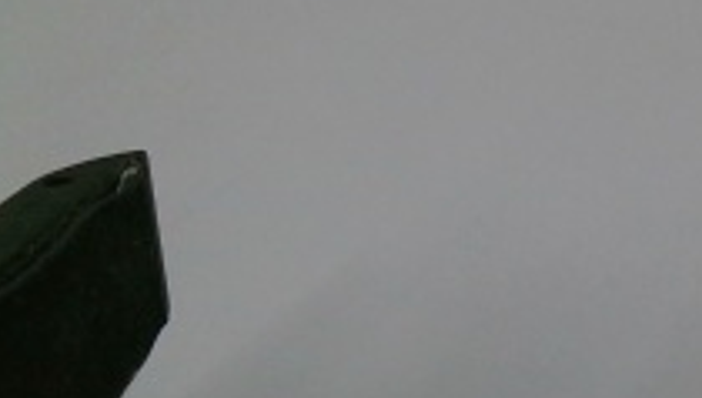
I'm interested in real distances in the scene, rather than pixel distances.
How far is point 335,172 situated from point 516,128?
5.7 centimetres

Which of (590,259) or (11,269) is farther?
(590,259)

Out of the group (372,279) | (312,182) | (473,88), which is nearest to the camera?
(372,279)

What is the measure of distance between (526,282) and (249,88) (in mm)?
122

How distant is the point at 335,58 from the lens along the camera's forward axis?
0.853ft

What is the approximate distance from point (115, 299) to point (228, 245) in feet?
0.382

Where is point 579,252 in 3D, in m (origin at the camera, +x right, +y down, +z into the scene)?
(0.060, 0.014, 0.183)

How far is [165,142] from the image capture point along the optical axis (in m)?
0.238

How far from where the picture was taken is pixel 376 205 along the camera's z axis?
20.5 cm

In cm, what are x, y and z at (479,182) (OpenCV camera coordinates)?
(3.7, -0.5, 20.6)

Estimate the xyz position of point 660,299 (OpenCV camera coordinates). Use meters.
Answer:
(0.075, 0.025, 0.168)

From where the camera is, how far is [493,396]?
0.159 metres

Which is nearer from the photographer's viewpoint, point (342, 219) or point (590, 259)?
point (590, 259)

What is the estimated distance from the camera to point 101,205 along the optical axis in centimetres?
8.5

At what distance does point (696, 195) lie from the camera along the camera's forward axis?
0.190 m

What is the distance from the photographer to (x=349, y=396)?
0.165 meters

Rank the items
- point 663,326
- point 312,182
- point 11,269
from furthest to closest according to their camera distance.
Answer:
point 312,182
point 663,326
point 11,269

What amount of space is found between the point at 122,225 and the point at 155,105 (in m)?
0.173

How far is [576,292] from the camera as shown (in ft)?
0.571

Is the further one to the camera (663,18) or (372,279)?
(663,18)

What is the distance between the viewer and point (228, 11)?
0.960 feet

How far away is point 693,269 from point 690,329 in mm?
18
